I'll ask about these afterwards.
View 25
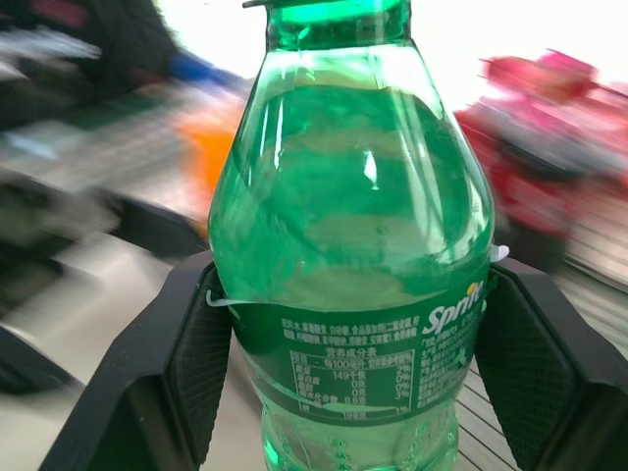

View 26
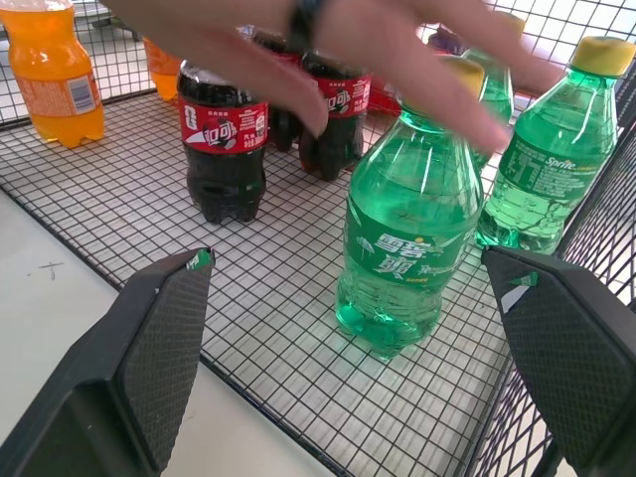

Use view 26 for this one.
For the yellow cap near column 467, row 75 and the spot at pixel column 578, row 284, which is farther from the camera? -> the yellow cap near column 467, row 75
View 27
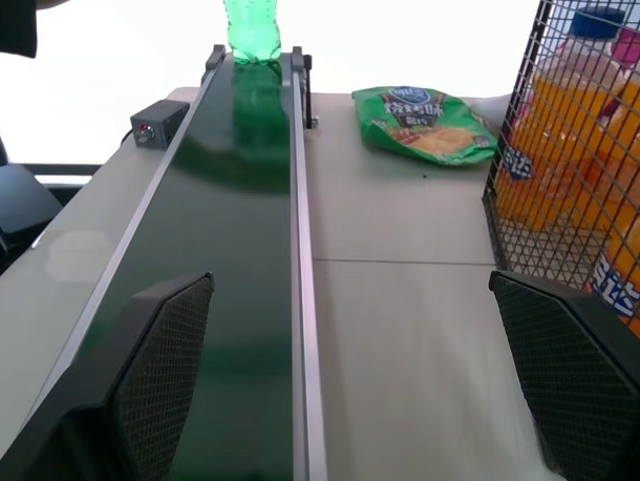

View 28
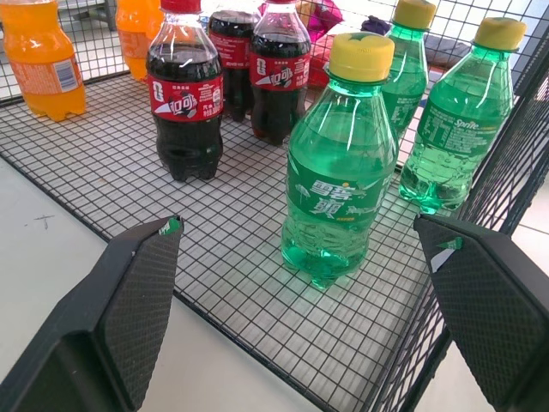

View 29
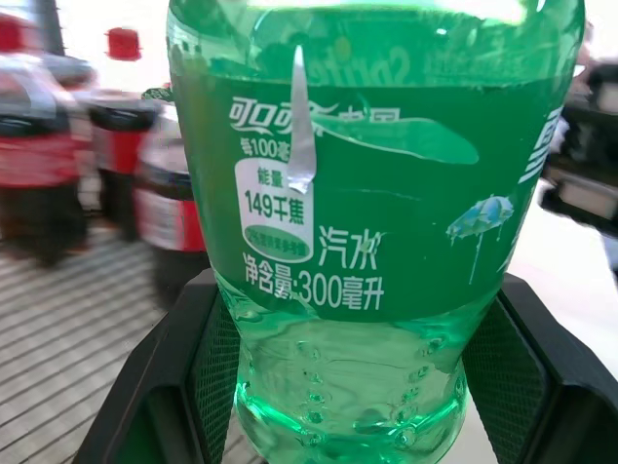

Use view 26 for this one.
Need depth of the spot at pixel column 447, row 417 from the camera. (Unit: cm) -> roughly 21.4 centimeters
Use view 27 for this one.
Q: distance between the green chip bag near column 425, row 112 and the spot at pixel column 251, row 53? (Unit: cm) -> roughly 22.3 centimeters
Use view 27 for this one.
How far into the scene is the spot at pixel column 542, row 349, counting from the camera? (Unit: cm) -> roughly 8.1 centimeters
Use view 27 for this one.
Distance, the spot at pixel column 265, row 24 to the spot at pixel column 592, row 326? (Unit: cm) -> roughly 51.0 centimeters
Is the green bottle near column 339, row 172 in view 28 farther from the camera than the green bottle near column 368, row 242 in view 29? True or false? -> true
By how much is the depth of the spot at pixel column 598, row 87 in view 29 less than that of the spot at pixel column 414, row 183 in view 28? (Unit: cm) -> 18.2 centimeters
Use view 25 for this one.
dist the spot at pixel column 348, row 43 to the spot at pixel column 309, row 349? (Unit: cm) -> roughly 5.2 centimeters
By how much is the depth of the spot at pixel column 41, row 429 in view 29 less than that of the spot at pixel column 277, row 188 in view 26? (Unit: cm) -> 18.8 centimeters
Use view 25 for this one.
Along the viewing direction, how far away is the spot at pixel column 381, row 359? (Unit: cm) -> roughly 6.6 centimeters
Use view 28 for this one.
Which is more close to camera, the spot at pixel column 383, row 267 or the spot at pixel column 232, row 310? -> the spot at pixel column 232, row 310
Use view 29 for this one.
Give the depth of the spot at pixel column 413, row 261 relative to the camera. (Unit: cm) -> roughly 5.6 centimeters
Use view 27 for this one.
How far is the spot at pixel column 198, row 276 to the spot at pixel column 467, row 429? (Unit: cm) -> roughly 16.8 centimeters
